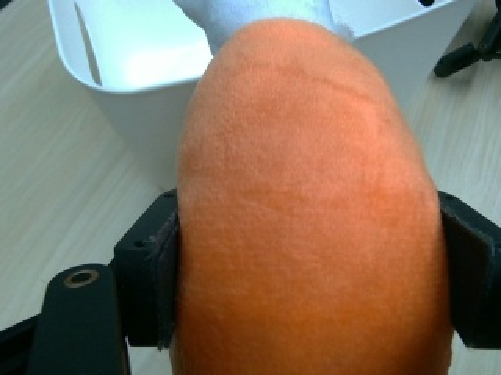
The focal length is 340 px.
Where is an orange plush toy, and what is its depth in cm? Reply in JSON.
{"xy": [313, 280], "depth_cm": 6.6}
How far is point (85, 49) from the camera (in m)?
0.214
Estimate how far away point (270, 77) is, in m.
0.079
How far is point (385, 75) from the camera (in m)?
0.221
